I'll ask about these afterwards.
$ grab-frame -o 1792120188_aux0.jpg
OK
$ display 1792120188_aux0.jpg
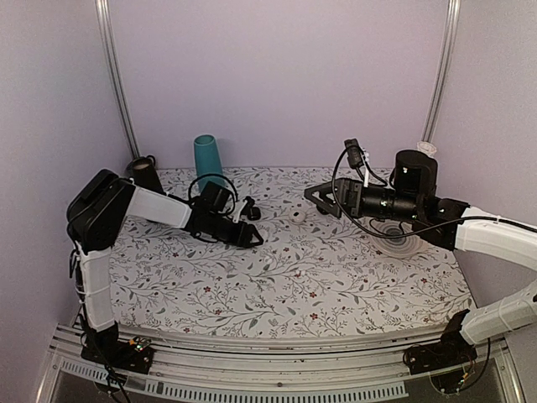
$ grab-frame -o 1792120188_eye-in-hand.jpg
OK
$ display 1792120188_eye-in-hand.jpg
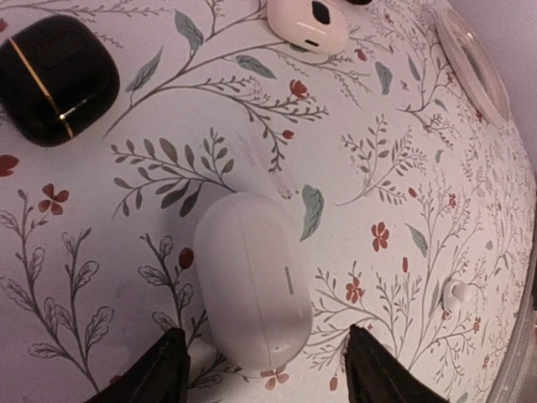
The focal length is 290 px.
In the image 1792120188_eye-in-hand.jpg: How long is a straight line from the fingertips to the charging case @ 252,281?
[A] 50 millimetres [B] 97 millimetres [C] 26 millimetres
[C] 26 millimetres
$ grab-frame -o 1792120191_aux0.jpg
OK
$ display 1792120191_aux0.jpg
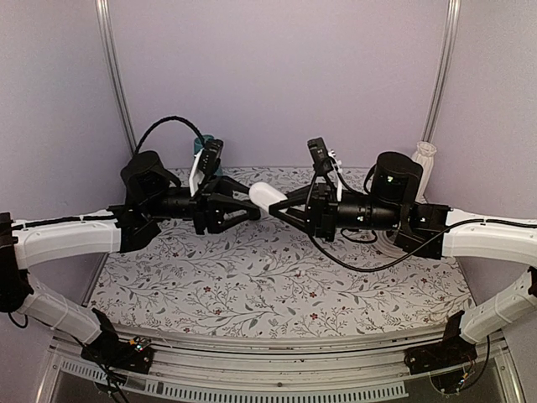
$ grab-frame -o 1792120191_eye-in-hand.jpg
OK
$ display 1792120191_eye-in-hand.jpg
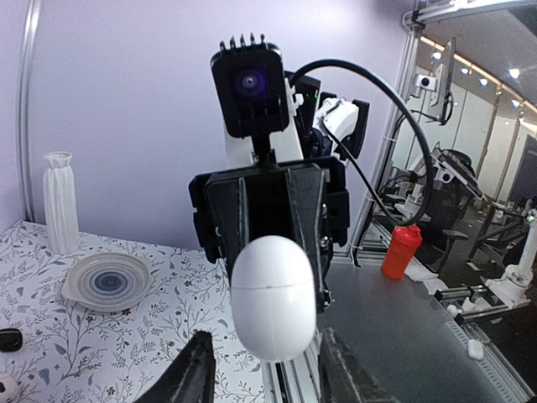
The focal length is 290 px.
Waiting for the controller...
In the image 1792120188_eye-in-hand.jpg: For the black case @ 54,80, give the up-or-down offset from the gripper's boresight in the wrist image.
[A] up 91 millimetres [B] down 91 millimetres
[A] up 91 millimetres
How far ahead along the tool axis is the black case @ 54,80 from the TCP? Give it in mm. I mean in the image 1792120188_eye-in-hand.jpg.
19 millimetres
